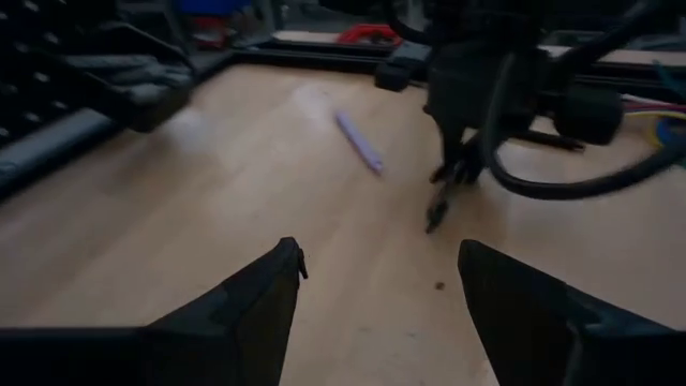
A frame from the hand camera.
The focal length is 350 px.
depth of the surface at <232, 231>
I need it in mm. 300mm.
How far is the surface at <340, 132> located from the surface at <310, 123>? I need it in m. Around 0.045m, point to point.
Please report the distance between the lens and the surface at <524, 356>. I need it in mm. 72mm or so.
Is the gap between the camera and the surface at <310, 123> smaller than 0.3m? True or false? False
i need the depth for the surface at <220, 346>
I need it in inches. Looks like 2.1in.
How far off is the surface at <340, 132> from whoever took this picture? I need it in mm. That's 410mm.
